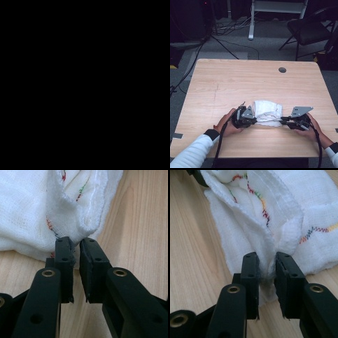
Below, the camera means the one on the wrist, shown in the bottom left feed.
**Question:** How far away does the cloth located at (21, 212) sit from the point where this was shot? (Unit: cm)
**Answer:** Around 11 cm.

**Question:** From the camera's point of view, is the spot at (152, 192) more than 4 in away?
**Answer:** Yes.

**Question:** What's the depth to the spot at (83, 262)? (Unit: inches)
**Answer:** Around 4 in.

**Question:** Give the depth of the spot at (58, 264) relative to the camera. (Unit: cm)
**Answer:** Around 8 cm.

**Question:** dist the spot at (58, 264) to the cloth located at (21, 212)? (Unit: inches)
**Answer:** Around 2 in.

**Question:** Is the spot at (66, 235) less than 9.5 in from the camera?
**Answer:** Yes.

